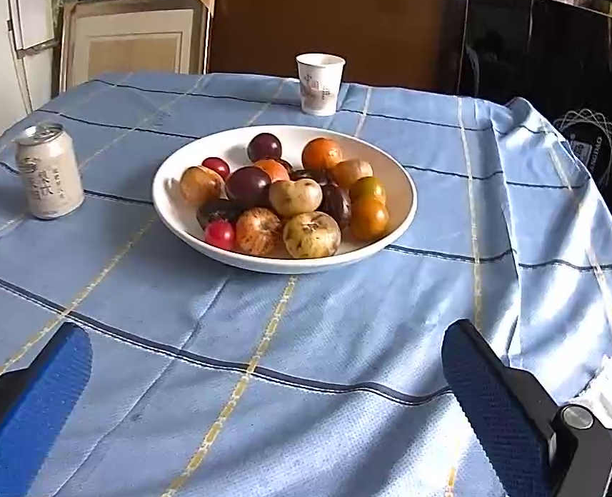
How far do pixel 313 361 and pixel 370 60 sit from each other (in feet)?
4.19

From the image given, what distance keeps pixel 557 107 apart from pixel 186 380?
4.538ft

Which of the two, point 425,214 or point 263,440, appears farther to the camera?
point 425,214

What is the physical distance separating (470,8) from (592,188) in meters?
0.93

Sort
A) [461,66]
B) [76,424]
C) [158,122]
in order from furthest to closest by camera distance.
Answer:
[461,66] > [158,122] > [76,424]

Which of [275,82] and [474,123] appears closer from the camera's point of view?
[474,123]

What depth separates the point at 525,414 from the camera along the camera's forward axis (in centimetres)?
7.7

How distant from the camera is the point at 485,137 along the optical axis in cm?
61.0

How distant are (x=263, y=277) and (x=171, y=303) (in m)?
0.08

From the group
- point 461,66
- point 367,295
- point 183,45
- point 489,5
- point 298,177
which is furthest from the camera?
point 183,45

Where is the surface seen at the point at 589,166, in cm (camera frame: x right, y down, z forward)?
(98.0, -24.9, 126.6)

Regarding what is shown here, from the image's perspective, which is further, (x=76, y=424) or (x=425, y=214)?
(x=425, y=214)

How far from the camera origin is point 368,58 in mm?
1351

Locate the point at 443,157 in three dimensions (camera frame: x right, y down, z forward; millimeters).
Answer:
(184, -118, 559)

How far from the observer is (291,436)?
25.2 cm

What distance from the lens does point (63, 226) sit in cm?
40.5

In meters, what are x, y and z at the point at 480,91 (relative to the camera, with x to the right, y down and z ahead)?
(0.558, -0.479, 1.246)

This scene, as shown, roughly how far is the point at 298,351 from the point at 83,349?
0.702 feet

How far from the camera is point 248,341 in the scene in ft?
1.03

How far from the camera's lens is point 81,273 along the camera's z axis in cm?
35.2

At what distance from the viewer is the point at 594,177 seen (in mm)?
1279

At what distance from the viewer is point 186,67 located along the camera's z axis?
55.35 inches

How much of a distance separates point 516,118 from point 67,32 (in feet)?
5.35
